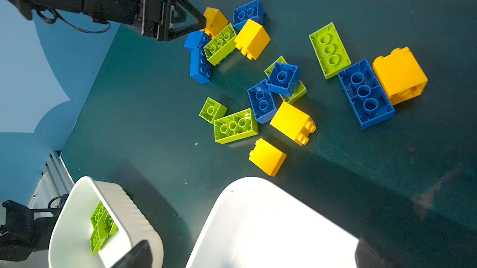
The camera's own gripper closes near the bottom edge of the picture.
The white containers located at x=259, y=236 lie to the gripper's right.
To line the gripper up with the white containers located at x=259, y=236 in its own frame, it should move 1.4 cm right and 13.4 cm down.
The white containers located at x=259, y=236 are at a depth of 25.5 cm.
